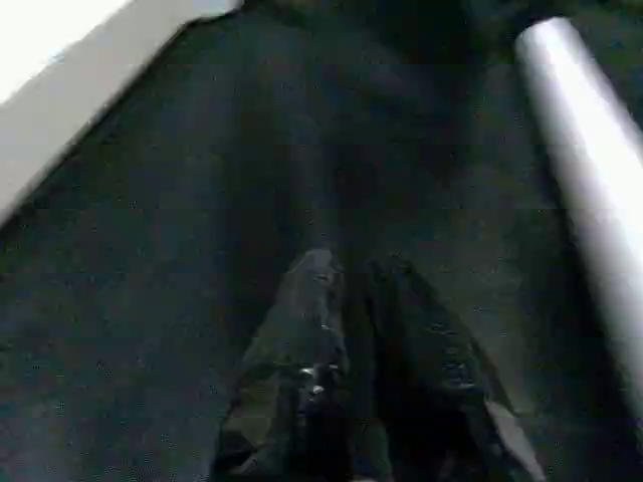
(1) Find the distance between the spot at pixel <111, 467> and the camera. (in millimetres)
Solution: Approx. 95 millimetres
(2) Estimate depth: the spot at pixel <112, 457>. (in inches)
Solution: Approx. 3.8 inches
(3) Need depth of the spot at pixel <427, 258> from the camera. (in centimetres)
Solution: Approx. 16.4 centimetres
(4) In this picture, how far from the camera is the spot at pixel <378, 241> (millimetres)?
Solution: Approx. 164 millimetres
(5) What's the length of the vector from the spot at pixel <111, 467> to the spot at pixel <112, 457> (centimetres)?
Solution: Approx. 0.2 centimetres
